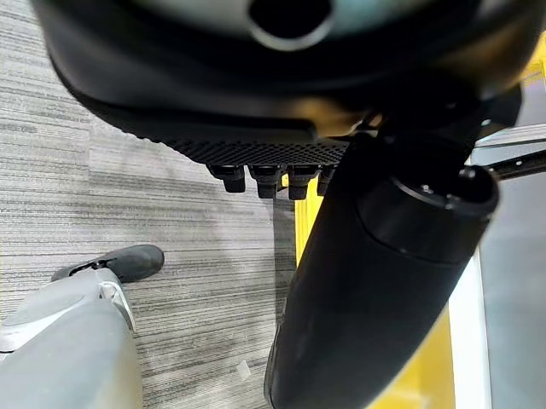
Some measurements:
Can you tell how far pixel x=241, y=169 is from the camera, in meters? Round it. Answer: 0.17m.
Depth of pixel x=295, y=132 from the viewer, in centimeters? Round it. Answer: 7cm.
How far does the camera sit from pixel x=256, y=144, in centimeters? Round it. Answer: 8cm.
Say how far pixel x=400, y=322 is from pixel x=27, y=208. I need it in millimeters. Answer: 613mm.
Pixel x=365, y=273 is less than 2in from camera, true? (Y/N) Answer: N.
